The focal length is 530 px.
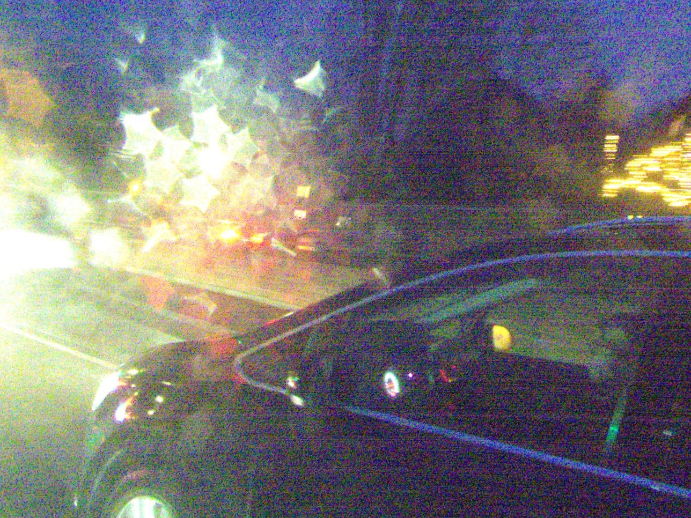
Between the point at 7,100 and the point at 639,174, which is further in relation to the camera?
the point at 7,100

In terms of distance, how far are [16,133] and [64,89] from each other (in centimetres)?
268

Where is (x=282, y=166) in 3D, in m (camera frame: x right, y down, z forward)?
(-7.48, -10.64, 63.24)

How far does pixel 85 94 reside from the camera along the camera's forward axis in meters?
21.5

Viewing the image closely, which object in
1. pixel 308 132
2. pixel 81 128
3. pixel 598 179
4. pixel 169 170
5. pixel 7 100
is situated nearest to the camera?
pixel 598 179

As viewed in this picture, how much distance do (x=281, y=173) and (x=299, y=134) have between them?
1216 inches

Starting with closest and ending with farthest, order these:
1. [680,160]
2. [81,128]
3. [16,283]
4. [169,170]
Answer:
[16,283] < [680,160] < [81,128] < [169,170]

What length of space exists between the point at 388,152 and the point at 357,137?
1.86 m

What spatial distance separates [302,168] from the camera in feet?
213

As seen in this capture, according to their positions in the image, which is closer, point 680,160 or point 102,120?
point 680,160

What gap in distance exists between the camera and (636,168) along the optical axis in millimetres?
13650

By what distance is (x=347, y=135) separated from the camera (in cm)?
2702

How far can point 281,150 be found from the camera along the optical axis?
63.1 meters

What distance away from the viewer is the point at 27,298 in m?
9.17

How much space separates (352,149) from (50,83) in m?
13.0

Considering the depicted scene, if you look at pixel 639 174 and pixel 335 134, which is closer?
pixel 639 174

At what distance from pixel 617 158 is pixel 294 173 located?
5089 centimetres

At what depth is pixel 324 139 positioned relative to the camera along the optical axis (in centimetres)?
3314

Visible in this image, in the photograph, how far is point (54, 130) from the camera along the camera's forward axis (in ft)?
69.1

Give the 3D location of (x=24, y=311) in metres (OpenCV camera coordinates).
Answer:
(-4.73, 0.74, 7.93)

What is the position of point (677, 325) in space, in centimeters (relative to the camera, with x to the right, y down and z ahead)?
(92, 18, 145)

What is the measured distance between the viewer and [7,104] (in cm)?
2036

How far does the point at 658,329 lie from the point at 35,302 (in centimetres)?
958
